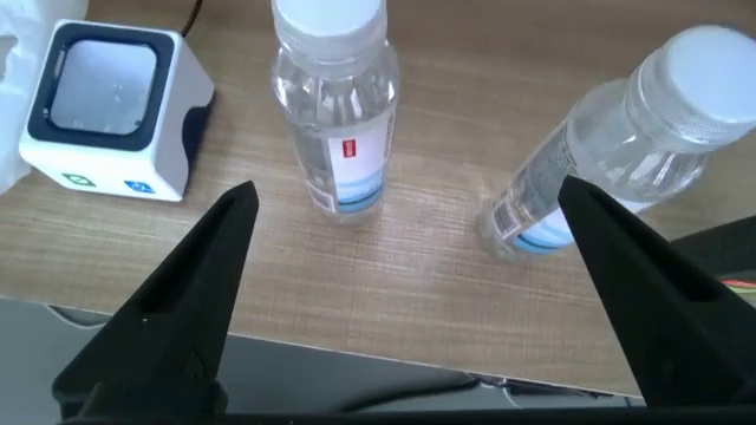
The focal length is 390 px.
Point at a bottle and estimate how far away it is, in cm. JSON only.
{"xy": [633, 141], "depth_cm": 14.8}
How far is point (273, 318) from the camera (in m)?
0.288
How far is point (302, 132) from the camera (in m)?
0.180
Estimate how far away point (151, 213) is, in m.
0.308
